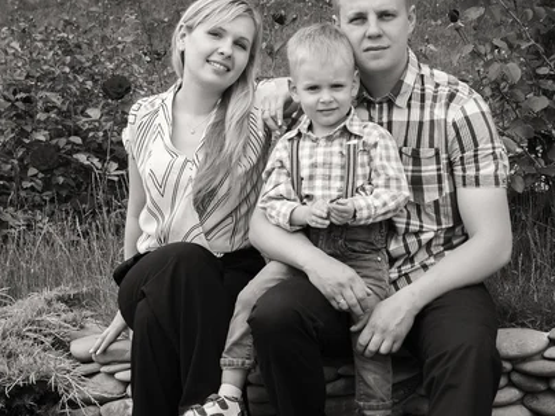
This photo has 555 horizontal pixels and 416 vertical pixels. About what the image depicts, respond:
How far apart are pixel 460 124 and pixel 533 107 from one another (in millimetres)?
790

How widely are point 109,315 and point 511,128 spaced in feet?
5.49

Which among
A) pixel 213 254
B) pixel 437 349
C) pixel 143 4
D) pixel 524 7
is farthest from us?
pixel 143 4

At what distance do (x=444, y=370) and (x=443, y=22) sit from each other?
5.38 m

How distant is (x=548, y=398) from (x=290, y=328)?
36.6 inches

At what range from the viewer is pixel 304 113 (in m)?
3.35

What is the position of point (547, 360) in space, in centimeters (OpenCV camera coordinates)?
(83, 47, 323)

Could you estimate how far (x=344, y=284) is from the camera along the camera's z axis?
2955 mm

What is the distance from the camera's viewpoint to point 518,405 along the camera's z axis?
3.29 meters

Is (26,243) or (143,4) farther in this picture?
(143,4)

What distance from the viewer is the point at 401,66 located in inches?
128

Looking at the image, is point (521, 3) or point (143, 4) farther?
point (143, 4)

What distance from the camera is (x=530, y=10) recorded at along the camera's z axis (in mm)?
4018

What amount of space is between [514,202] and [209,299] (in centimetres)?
164

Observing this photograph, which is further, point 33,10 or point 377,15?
point 33,10

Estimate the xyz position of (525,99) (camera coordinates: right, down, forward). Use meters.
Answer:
(0.92, -0.40, 3.93)

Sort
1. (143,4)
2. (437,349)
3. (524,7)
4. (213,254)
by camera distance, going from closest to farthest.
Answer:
(437,349) < (213,254) < (524,7) < (143,4)

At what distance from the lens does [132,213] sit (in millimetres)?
3624

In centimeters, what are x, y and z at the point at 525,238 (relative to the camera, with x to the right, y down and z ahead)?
(95, 12, 404)

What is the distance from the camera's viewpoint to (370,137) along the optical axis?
3.12 metres

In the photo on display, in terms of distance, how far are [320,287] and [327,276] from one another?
40 millimetres

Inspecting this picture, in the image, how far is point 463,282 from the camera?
9.91ft

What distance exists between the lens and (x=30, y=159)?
182 inches
